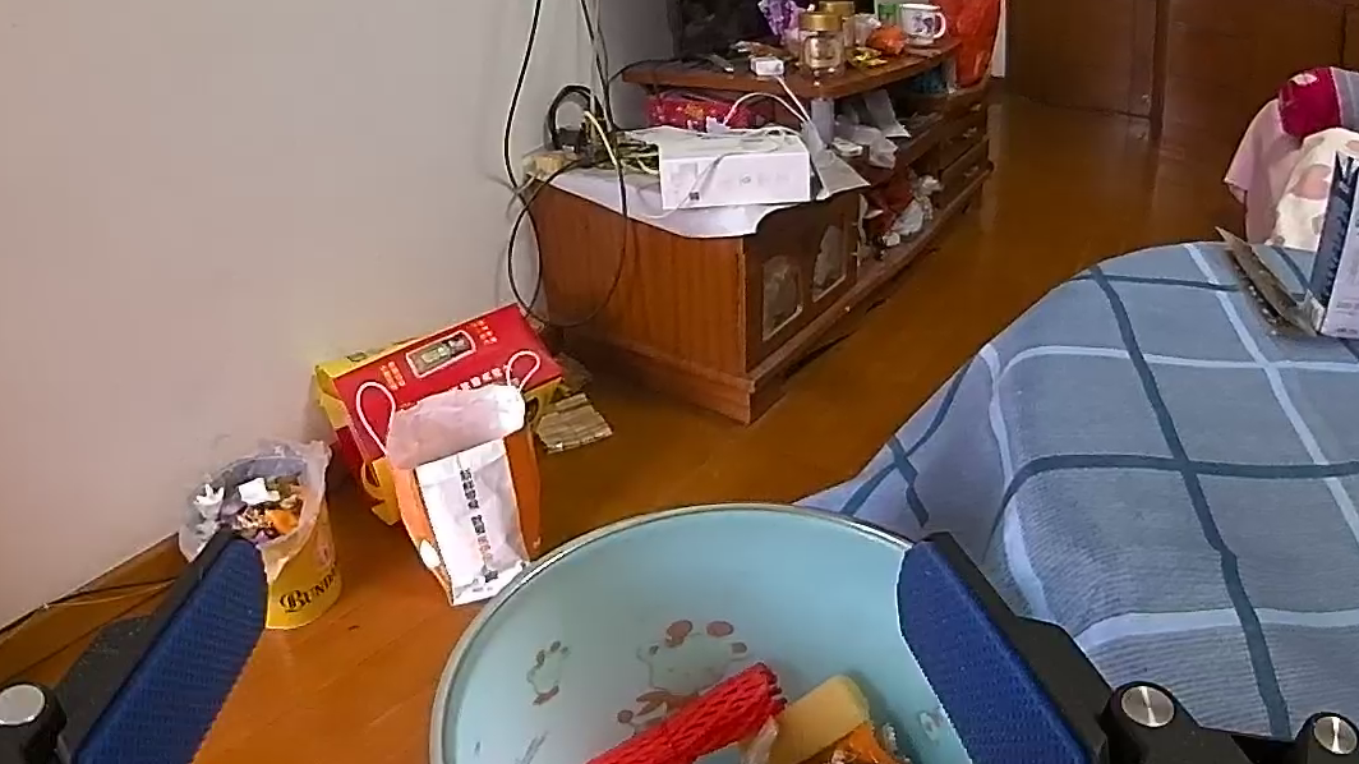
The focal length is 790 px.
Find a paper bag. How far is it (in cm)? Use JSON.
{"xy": [463, 459], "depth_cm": 99.7}
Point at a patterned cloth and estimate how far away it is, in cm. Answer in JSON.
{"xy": [1171, 447], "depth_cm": 31.5}
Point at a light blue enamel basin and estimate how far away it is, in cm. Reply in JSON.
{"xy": [640, 613], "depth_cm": 36.0}
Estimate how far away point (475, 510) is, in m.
1.03
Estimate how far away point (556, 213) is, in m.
1.49
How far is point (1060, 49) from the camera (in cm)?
338.0
